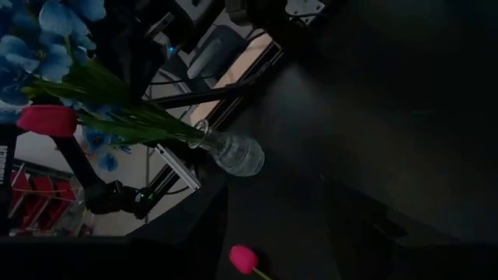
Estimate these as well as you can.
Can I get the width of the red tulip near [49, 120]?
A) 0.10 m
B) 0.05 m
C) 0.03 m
C) 0.03 m
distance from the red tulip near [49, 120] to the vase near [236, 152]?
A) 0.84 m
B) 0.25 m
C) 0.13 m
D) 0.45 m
B) 0.25 m
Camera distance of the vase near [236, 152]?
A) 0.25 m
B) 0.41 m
B) 0.41 m
